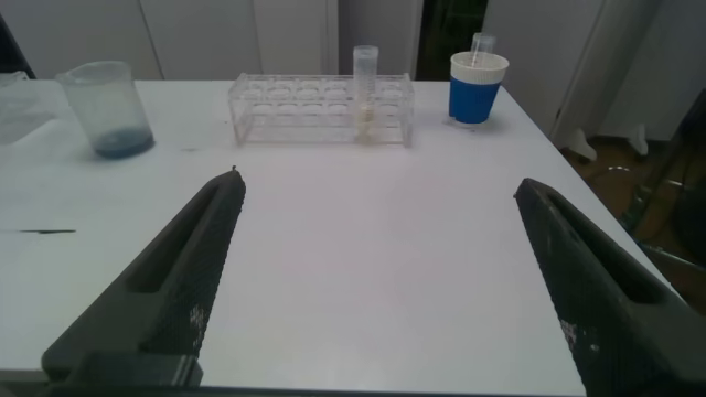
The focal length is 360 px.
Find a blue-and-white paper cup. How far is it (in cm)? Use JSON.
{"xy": [474, 81], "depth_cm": 48.0}
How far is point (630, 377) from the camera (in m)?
0.070
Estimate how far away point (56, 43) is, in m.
1.244
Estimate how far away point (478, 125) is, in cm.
52.9
